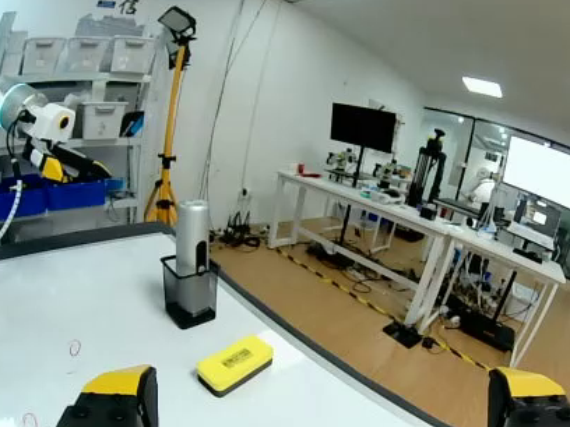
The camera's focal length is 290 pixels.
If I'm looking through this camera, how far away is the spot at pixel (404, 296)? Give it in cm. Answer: Around 223.4 cm
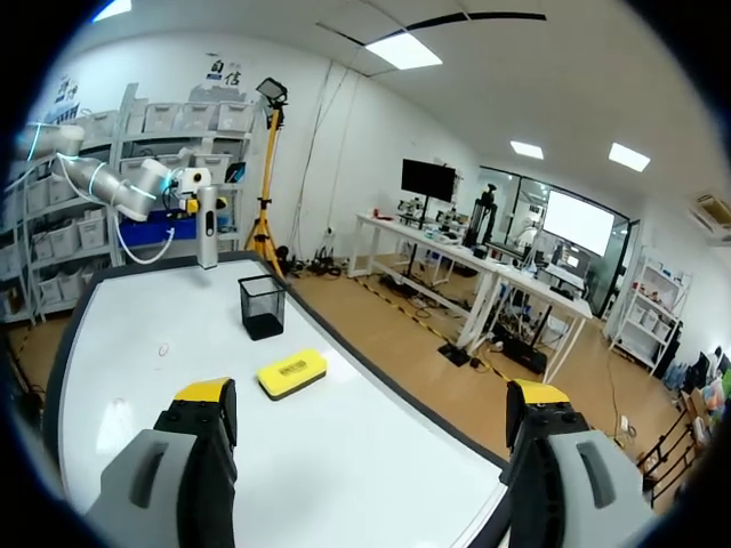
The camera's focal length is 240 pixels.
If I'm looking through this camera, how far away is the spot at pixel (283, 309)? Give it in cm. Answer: Around 42.9 cm
